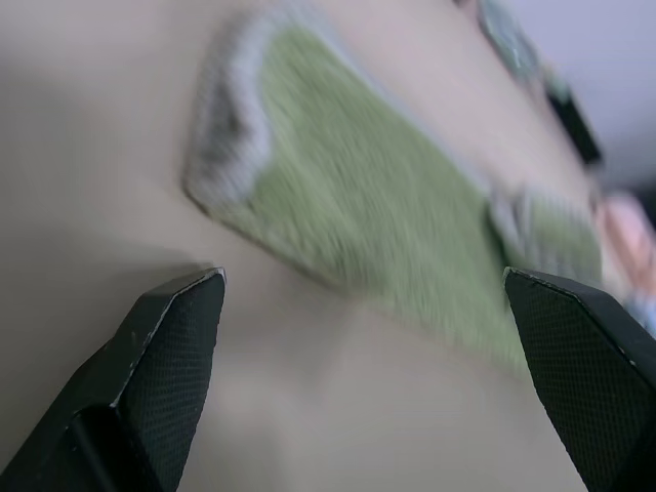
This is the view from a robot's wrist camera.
Which is nearest the camera out of the light green terry towel at column 358, row 204 and the spot at column 200, row 202?

spot at column 200, row 202

Can you tell how far the spot at column 313, row 292 is from the camera, in cm? Round it.

12

Please report the distance between the lens and the spot at column 340, row 182. In cm, please. Round it.

15

Depth reading at the spot at column 300, row 229, in cm? Round it.

13

How far from the spot at column 300, row 229 is the light green terry towel at column 358, row 204, in cm? Round it.

3

From the camera's point of view, is the spot at column 278, row 341 or the spot at column 396, row 155 farther away?

spot at column 396, row 155

